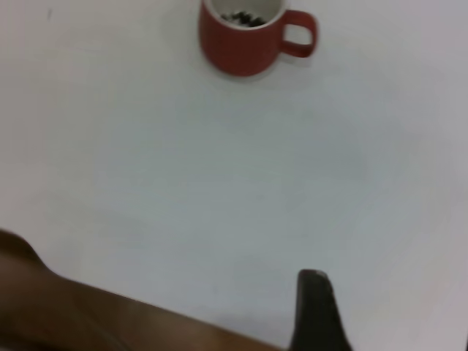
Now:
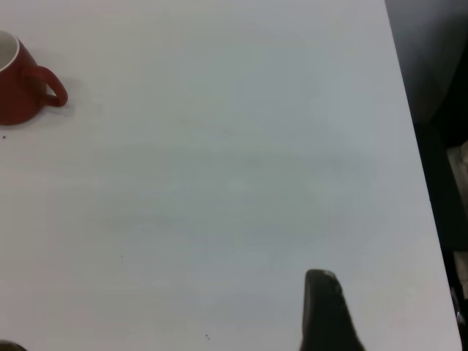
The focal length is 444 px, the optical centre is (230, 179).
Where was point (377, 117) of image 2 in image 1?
[462, 103]
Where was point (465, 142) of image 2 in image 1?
out of view
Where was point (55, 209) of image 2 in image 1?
[89, 113]
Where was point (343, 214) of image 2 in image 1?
[389, 204]
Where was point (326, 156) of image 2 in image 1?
[392, 134]
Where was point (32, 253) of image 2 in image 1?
[57, 155]
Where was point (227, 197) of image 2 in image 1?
[271, 151]
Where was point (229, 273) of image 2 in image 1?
[253, 233]
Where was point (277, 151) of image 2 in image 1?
[340, 113]
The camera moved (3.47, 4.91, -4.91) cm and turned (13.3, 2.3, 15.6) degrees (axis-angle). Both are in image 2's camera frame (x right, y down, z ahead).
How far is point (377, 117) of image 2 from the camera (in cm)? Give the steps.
In image 1: (462, 103)
Lens distortion: small
Without the rotation = (462, 103) rotated by (-13.3, -2.3, -15.6) degrees = (420, 152)
Disparity in x = 420 - 377 = 43 px
Pixels from centre = 420 - 230 = 190 px
Depth = (focal length * move right - pixels from centre * move ahead) / disparity = (444 * 3.47 - 190 * (-4.91)) / 43 = (1540.68 - (-932.9)) / 43 = 2473.58 / 43 = 57.5 cm
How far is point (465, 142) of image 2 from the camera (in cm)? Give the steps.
In image 1: out of view, so can't triangulate
Depth by eye: about 94.9 cm
